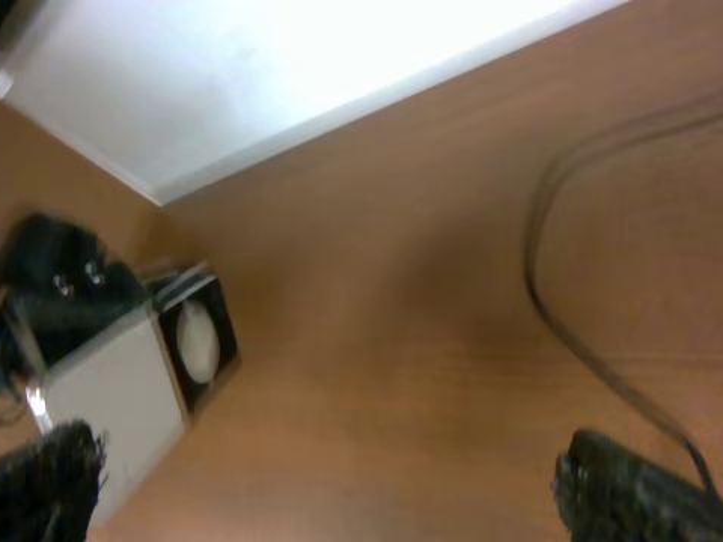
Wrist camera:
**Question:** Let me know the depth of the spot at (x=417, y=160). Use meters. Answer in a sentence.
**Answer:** The camera is separated from the spot at (x=417, y=160) by 0.576m.

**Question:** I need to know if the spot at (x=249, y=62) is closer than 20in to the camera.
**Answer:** No

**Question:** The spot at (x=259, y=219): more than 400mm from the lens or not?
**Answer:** Yes

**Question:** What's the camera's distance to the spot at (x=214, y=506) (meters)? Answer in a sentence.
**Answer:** The z-distance from the camera to the spot at (x=214, y=506) is 0.493m.

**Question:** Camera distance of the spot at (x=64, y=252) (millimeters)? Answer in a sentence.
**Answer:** From the viewpoint of this photo, the spot at (x=64, y=252) is 356mm away.

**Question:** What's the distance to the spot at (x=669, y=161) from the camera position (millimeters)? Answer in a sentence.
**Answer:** The estimated depth of the spot at (x=669, y=161) from the camera is 388mm.

